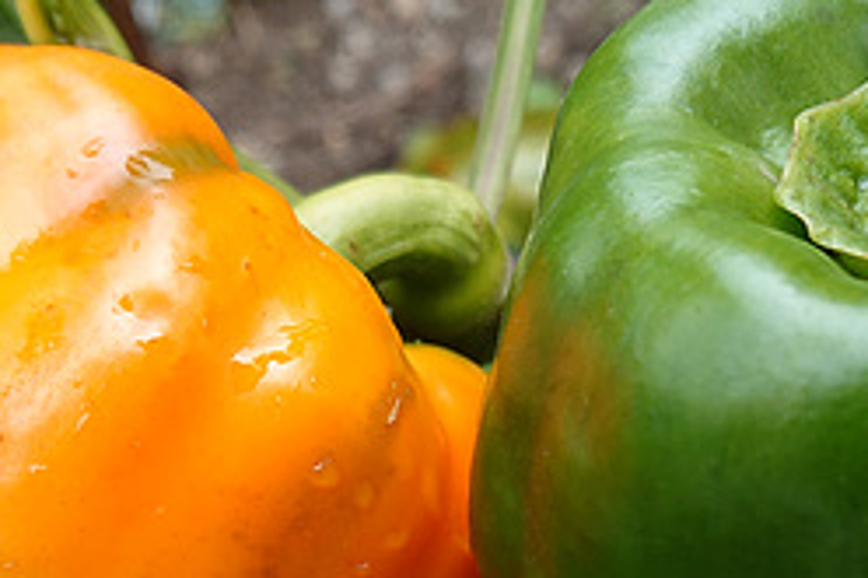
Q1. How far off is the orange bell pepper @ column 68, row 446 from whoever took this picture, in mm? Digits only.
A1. 211

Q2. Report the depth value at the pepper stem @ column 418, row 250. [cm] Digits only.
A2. 23.7

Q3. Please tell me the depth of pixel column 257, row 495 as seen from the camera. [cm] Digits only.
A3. 21.6

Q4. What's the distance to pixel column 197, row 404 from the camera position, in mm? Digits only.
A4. 215

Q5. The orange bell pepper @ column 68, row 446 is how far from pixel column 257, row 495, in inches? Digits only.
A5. 0.6

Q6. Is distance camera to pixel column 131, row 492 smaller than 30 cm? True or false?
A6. True.

